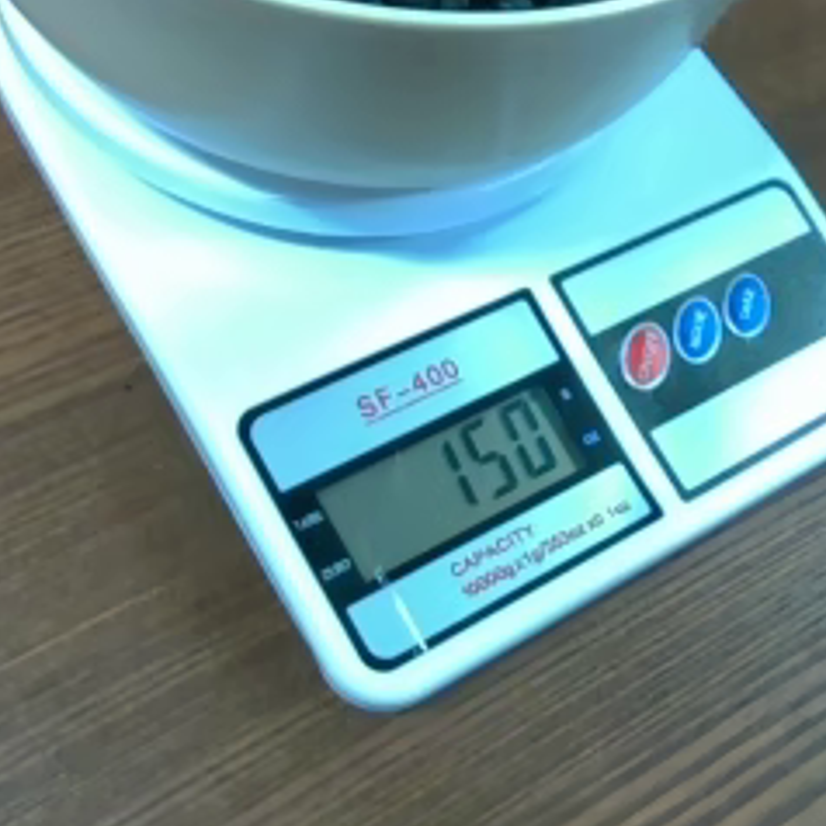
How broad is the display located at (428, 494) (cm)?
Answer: 2
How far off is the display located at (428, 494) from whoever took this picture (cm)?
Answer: 22
